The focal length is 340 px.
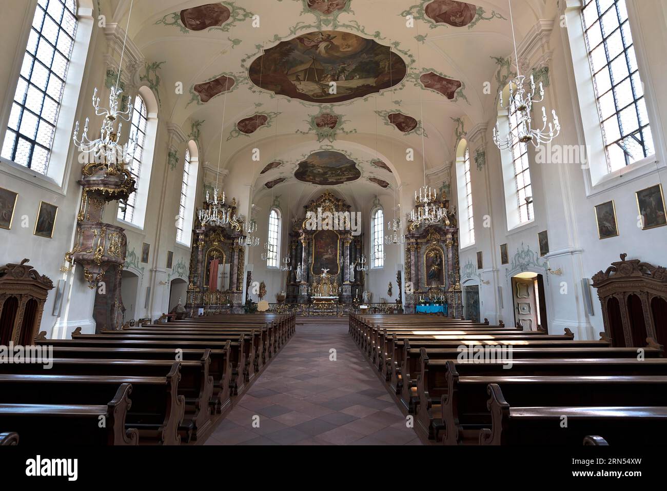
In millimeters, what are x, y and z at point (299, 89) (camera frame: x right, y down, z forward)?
(-1414, -6584, 14219)

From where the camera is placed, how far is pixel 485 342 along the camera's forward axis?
15.1 ft

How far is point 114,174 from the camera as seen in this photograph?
746 centimetres

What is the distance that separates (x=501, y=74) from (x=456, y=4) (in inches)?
103

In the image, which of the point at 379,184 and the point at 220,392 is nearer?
the point at 220,392

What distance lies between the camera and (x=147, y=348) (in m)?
4.17

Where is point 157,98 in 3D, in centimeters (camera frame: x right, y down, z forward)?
(-599, -502, 1152)

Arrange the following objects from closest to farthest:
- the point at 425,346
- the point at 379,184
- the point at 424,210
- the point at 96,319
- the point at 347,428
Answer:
the point at 347,428 < the point at 425,346 < the point at 96,319 < the point at 424,210 < the point at 379,184

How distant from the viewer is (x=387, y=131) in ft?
55.8

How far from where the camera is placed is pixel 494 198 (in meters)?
11.7

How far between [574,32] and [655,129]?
136 inches

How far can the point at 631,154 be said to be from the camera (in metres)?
6.39

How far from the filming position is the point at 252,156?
1788 cm

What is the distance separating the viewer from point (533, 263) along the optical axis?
30.2 ft

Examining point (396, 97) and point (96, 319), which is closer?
point (96, 319)

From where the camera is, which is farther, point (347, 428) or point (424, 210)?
point (424, 210)

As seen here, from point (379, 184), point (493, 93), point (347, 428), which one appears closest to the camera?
point (347, 428)

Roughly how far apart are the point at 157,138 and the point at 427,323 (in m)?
10.6

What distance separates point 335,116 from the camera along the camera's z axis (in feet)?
53.3

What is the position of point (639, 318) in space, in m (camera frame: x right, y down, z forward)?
(5.32, 1.28, 5.89)

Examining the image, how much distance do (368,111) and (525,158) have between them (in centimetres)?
774

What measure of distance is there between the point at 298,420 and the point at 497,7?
435 inches

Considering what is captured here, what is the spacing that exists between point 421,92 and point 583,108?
744 cm
